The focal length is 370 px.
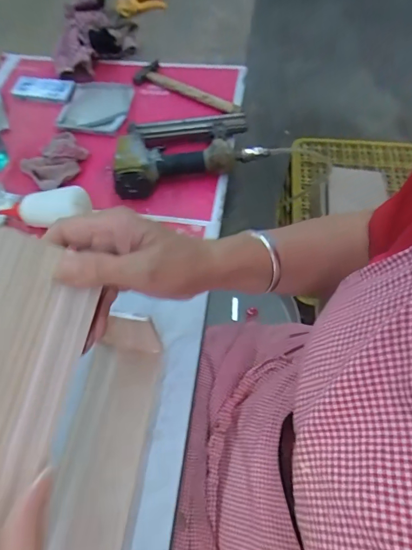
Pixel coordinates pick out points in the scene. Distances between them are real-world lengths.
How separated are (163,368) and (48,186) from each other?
1.251 ft

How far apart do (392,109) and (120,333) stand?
164.3 cm

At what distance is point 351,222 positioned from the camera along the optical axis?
0.369 meters

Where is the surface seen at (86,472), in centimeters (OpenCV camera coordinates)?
(-12.8, 21.0, 39.8)

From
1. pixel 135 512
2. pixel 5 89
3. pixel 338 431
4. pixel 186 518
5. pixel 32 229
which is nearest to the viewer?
pixel 338 431

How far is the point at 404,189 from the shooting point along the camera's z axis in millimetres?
315

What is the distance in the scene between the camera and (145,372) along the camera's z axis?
17.73 inches

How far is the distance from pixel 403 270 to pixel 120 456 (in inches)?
13.60

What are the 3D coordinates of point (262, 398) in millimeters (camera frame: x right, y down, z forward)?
(71, 156, 478)

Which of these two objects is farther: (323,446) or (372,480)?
(323,446)

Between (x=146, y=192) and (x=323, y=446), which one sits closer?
(x=323, y=446)

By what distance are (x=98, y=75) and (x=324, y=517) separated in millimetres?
841

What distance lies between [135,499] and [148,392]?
108mm

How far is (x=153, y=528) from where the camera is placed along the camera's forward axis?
38.7 cm

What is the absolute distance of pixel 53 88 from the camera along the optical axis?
72.7cm

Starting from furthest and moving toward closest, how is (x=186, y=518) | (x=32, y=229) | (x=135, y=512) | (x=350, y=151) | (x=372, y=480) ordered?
(x=350, y=151)
(x=32, y=229)
(x=186, y=518)
(x=135, y=512)
(x=372, y=480)

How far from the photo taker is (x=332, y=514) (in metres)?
0.221

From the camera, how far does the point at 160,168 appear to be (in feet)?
1.890

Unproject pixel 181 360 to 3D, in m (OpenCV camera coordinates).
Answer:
(-0.031, 0.106, 0.463)

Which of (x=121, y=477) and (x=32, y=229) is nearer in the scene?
(x=121, y=477)

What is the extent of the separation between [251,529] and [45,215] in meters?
0.472

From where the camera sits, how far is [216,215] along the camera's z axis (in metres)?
0.575

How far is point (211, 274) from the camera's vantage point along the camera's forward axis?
0.286 m
